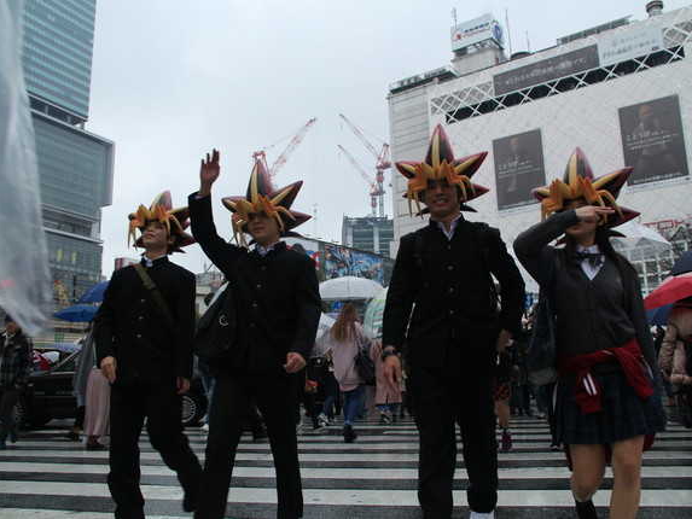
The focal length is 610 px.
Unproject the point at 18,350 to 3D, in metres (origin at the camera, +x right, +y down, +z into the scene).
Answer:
(-4.15, 1.16, 7.71)

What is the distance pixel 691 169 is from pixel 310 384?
56720 millimetres

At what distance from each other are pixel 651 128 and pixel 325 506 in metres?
61.7

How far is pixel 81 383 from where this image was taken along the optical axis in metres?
7.64

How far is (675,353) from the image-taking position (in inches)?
236

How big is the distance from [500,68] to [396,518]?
74014 mm

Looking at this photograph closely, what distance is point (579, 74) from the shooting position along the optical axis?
212 feet

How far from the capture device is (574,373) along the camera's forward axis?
9.43 ft

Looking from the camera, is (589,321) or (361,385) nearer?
(589,321)

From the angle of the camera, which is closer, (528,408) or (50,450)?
(50,450)

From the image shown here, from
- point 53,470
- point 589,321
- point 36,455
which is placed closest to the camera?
point 589,321

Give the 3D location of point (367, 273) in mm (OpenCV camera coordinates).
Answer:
(2361, 1504, 65808)

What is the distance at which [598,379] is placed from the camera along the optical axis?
2.82 meters

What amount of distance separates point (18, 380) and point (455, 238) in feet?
21.8

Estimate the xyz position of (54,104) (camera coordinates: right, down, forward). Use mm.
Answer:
(-2782, -1484, 5810)

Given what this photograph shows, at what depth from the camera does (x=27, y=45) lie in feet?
6.54

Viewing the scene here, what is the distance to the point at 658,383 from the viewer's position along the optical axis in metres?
2.88

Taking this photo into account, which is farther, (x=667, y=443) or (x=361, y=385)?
(x=361, y=385)

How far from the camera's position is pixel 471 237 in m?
3.21

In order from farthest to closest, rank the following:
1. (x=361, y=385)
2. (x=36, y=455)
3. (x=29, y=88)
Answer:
1. (x=361, y=385)
2. (x=36, y=455)
3. (x=29, y=88)

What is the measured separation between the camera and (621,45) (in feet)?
205

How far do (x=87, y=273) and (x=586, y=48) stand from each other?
205ft

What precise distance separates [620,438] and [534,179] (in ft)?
207
